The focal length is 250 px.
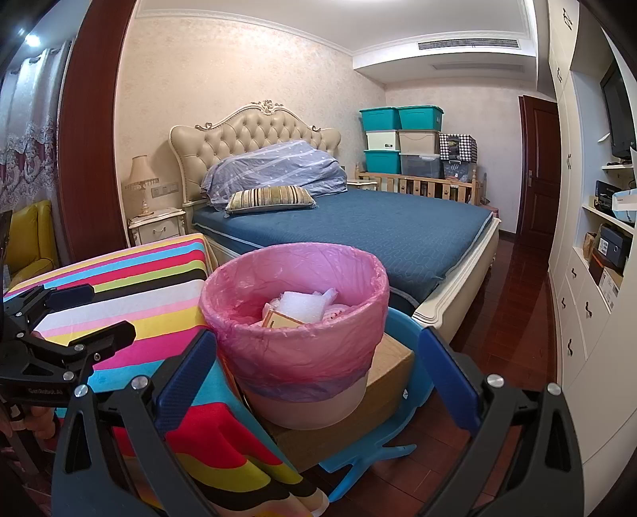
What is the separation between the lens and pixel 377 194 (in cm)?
205.6

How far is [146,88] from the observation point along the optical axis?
134.2 cm

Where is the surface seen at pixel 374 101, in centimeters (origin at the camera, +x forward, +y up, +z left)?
(335.6, 265.1, -92.7)

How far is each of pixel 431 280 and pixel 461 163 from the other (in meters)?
2.50

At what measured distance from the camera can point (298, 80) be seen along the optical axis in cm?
237.9

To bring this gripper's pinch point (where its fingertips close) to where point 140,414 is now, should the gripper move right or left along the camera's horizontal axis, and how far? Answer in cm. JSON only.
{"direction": "left", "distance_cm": 5.5}

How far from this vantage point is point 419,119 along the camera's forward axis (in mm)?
2532

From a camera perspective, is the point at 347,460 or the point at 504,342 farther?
the point at 504,342

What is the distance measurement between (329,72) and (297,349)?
3.63 metres

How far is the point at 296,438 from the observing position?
0.30 meters

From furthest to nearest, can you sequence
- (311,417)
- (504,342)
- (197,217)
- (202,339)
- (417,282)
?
1. (197,217)
2. (504,342)
3. (417,282)
4. (311,417)
5. (202,339)

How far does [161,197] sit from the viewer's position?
178.8 centimetres

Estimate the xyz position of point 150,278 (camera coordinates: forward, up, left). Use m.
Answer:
(0.354, -0.028, 0.290)

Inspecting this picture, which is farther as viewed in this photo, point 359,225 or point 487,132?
point 487,132

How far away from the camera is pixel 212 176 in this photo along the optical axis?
1.65 m

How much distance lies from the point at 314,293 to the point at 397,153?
3125mm

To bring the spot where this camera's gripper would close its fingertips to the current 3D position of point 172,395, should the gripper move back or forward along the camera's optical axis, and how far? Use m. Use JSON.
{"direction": "back", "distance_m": 0.063}

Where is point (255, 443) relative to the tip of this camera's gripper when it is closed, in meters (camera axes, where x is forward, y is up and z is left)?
(0.034, -0.119, 0.054)

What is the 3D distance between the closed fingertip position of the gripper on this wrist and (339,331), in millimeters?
80

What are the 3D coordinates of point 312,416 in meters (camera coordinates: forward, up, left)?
(0.244, -0.178, 0.007)

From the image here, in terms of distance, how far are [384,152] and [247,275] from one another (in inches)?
128.18

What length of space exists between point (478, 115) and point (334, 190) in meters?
2.65

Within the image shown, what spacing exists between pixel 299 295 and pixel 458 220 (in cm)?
122.3

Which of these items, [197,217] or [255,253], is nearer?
[255,253]

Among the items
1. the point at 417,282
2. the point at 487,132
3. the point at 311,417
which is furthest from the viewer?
the point at 487,132

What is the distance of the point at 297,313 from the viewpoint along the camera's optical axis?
11.09 inches

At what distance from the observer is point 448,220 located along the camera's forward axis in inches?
47.46
